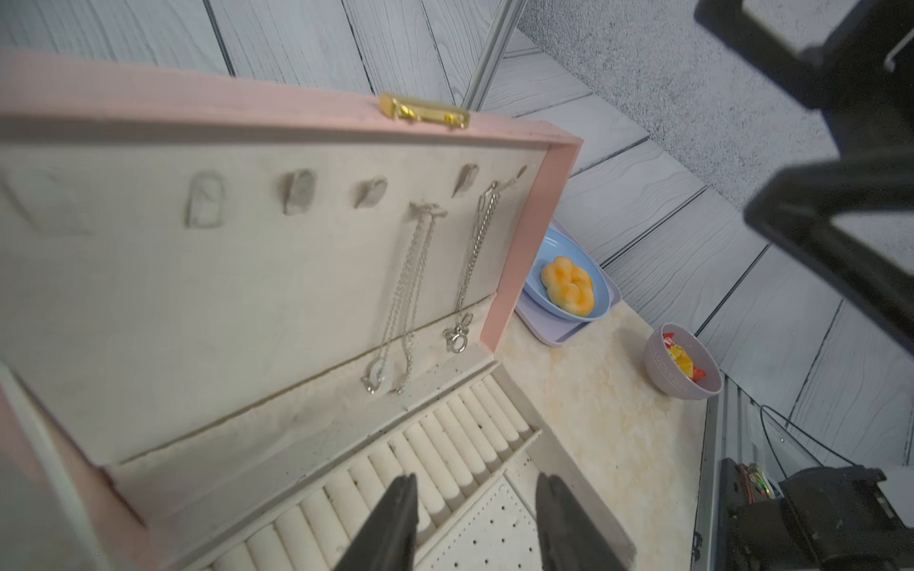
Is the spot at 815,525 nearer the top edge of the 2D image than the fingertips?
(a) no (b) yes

a

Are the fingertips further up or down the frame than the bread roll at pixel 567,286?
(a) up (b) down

b

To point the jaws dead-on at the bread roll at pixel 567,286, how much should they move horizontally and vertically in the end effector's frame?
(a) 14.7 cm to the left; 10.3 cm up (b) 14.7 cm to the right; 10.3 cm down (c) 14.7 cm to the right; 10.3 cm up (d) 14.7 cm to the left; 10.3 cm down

b

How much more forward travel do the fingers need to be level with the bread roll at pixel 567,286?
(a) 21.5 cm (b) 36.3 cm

b

